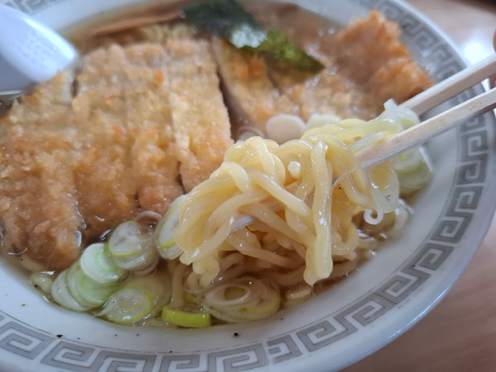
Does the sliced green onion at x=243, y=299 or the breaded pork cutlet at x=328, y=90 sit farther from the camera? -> breaded pork cutlet
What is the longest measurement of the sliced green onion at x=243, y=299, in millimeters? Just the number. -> 24
